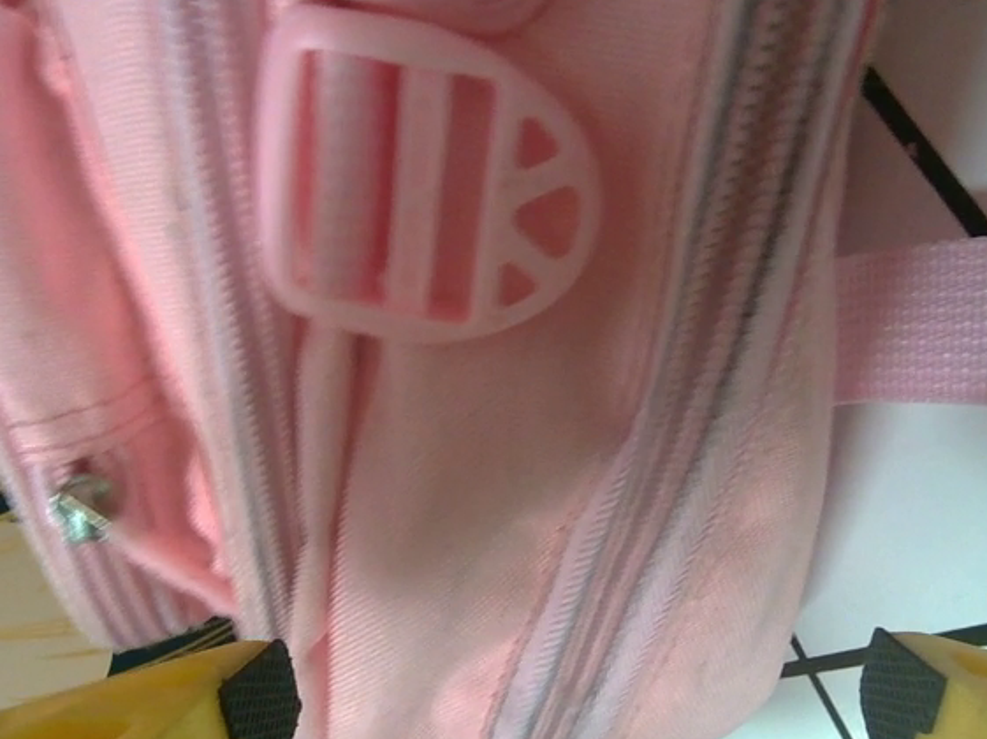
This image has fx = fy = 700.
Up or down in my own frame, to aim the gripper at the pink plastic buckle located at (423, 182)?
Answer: up
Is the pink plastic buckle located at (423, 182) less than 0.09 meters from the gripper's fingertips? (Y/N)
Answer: Y
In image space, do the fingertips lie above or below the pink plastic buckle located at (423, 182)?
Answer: below
